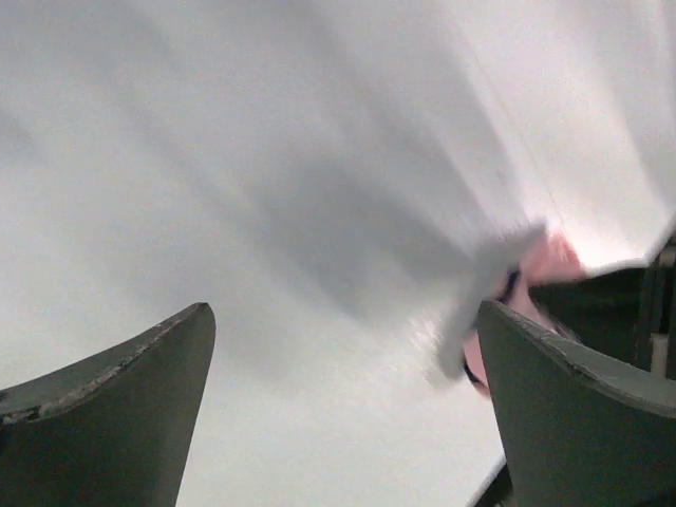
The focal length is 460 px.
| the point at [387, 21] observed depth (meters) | 0.236 |
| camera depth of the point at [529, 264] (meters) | 0.322 |
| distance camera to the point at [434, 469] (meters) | 0.322 |
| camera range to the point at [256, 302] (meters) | 0.232 |
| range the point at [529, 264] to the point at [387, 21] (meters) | 0.191 |
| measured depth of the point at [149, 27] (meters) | 0.186 |
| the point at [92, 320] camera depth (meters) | 0.198 |
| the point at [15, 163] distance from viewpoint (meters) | 0.175 |
